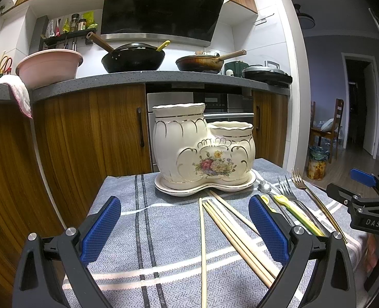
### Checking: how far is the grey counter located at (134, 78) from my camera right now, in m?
It's 0.496 m away.

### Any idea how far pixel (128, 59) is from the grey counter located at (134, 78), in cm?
The distance is about 24.2 cm.

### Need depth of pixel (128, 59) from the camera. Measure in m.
It's roughly 0.626 m from the lens.

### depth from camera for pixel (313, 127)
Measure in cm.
186.7 cm or so.

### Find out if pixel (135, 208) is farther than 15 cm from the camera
yes

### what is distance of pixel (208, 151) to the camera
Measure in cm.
That's 23.9 cm.

